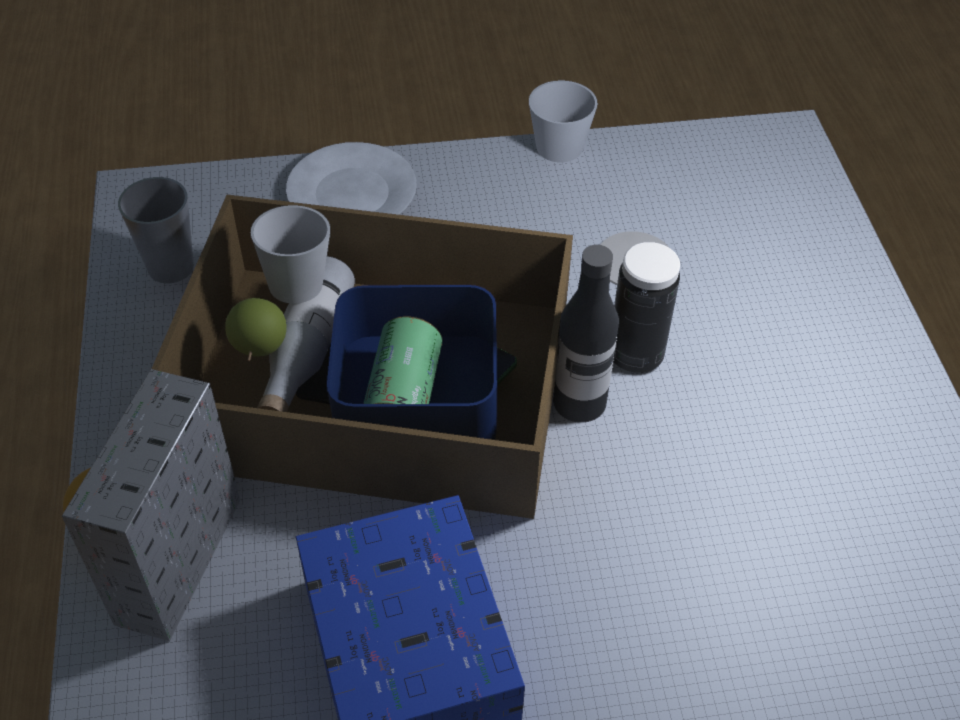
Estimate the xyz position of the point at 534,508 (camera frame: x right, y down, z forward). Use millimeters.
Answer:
(56, 152, 1228)

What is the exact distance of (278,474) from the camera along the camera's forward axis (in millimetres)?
1255

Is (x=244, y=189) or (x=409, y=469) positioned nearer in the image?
(x=409, y=469)

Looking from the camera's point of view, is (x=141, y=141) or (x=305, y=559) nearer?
(x=305, y=559)

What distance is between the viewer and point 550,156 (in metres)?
1.593

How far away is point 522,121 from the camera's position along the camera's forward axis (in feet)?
9.956

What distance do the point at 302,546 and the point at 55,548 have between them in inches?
50.73

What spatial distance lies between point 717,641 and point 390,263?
57.1 cm

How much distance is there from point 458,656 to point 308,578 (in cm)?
15.8

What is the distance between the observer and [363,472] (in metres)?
1.226

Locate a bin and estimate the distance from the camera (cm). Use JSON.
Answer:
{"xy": [455, 364], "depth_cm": 132.9}

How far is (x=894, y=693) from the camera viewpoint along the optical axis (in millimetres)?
1125

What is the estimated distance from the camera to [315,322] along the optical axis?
4.297ft

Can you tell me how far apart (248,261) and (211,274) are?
0.114 m

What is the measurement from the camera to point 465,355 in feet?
4.386

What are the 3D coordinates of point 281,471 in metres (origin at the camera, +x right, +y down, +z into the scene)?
(-0.207, 0.116, 1.249)

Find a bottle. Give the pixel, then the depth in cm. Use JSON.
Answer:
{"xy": [305, 338], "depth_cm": 128.9}

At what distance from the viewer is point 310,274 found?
4.248 feet
